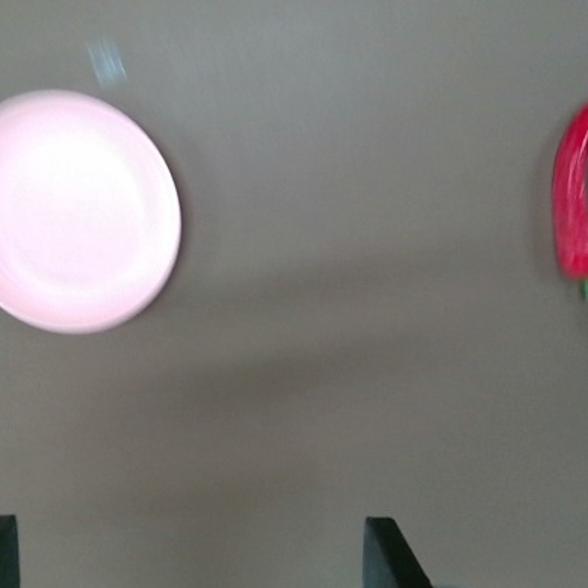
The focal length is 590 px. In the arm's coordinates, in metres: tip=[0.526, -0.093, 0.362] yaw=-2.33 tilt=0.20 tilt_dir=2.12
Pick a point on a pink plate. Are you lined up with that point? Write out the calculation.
Pink plate: pixel (64, 209)
Spot straight below the gripper: (239, 261)
Gap right in the image ~ -0.150 m
Gap up in the image ~ 0.048 m
Image right, in the arm's axes = (cos(yaw), sin(yaw)) = (cos(-2.33), sin(-2.33)) = (-0.688, -0.725)
Image up, in the arm's axes = (-sin(yaw), cos(yaw)) = (0.725, -0.688)
Move = gap right * image right + gap up * image up = -0.150 * (-0.688, -0.725) + 0.048 * (0.725, -0.688) = (0.138, 0.076) m
Target = tip + move = (0.526, -0.093) + (0.138, 0.076) = (0.664, -0.017) m
Length of the move = sqrt(0.138**2 + 0.076**2) = 0.158 m
Lined up (within 0.02 m)? 0.158 >= 0.02, so no
